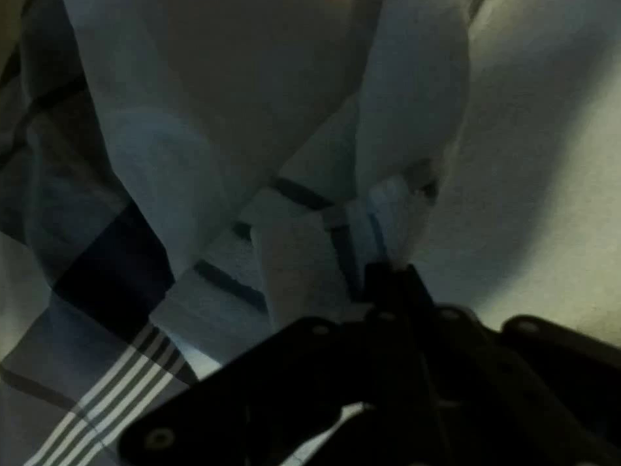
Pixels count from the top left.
Operator: Along the optical axis, what's the offset from the spot at 60,184 to the spot at 17,406?
a) 23.6 cm
b) 5.5 cm
c) 14.5 cm
d) 8.9 cm
Robot: b)
Operator: Less than 10 cm from the camera: is that where the spot at 440,97 is?
a) Yes
b) No
Robot: b)
Operator: I want to know how far the spot at 125,148 is from the camera.
a) 20.8 cm
b) 31.0 cm
Robot: a)
Operator: What distance is the spot at 181,60 from the camera at?
a) 11.6 cm
b) 6.9 cm
c) 33.0 cm
d) 19.6 cm
Robot: d)
